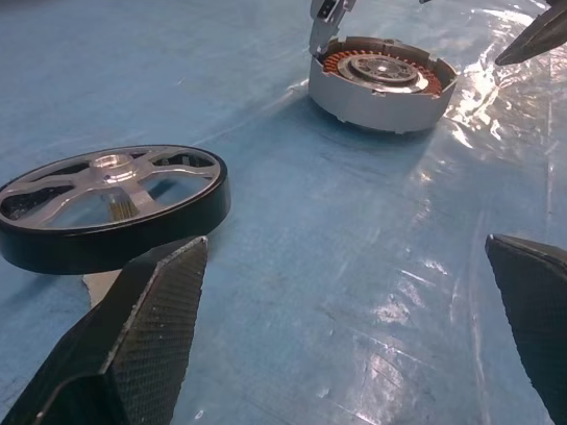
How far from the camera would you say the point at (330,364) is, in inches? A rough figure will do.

about 5in

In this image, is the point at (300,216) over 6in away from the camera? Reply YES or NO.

YES

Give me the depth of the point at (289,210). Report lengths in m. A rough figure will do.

about 0.19m

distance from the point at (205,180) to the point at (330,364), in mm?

about 81mm

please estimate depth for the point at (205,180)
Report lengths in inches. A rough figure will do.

about 6in

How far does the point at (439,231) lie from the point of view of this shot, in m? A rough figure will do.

about 0.19m

